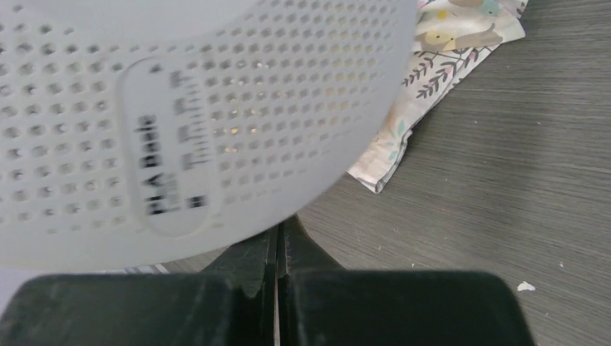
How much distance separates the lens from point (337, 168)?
0.351ft

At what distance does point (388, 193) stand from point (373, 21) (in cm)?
25.7

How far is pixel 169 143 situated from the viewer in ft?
0.279

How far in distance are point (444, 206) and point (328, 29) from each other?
0.811 feet

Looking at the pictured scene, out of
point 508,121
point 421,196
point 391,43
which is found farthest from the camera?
point 421,196

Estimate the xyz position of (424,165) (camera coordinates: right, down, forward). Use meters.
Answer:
(0.106, -0.007, 0.328)

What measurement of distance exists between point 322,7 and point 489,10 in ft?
0.818

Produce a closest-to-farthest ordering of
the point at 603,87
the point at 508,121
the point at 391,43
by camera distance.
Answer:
the point at 391,43 → the point at 603,87 → the point at 508,121

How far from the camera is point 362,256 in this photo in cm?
34.9

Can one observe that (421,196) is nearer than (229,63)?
No

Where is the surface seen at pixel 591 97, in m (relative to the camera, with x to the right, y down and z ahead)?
(0.199, -0.052, 0.259)

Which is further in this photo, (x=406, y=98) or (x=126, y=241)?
(x=406, y=98)

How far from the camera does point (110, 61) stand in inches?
3.08

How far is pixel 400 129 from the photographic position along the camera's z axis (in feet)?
1.093

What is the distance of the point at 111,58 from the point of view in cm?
7.8

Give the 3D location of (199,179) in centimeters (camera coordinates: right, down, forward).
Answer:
(-2.7, 0.2, 8.9)

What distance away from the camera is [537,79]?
11.16 inches

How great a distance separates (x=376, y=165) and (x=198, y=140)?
0.282 metres

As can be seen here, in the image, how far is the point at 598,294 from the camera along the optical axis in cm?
23.5

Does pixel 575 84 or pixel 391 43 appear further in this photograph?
pixel 575 84

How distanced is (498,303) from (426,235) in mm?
295

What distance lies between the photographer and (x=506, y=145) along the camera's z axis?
287 millimetres

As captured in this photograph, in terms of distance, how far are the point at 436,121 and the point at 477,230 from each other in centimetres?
10.2
